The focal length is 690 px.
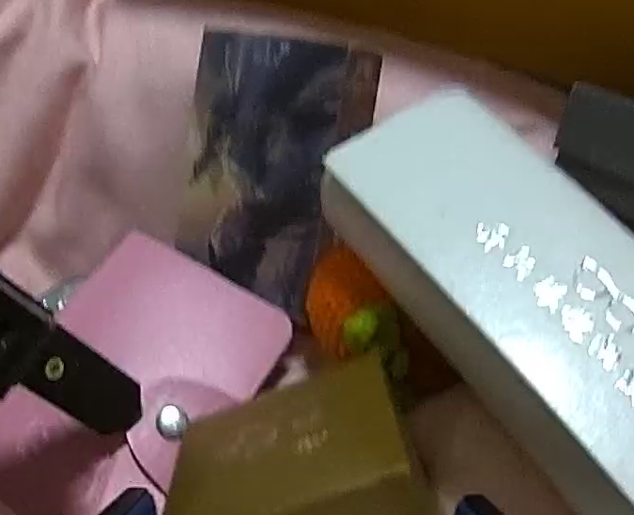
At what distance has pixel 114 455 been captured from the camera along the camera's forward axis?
19.0cm

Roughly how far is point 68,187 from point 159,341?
81mm

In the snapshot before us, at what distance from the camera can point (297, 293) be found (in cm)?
22.1

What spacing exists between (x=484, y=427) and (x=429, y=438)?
16 mm

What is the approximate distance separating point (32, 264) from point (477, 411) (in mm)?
173

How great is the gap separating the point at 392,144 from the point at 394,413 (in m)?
0.079

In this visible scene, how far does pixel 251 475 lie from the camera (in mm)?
132

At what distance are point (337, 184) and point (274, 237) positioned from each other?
44 mm

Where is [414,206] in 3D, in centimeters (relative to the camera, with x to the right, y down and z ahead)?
(2.4, -1.3, 17.4)

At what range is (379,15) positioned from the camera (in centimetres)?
26.1

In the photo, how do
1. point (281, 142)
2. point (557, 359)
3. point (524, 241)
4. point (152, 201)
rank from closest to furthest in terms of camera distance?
point (557, 359) → point (524, 241) → point (281, 142) → point (152, 201)

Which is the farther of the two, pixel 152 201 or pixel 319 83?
pixel 152 201

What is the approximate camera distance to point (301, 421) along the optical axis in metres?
0.143

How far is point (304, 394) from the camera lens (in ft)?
0.498

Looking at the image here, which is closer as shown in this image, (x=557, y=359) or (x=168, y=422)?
(x=557, y=359)

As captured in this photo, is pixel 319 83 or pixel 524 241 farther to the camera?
pixel 319 83

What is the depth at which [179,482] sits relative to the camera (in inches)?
5.42

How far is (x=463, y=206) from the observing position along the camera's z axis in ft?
0.567

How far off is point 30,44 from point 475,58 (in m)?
0.173

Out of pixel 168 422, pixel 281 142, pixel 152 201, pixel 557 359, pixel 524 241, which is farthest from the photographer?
pixel 152 201

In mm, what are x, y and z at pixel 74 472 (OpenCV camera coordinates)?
(-70, 60, 186)

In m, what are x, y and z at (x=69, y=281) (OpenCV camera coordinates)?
(-0.092, 0.008, 0.250)

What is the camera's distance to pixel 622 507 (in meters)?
0.127
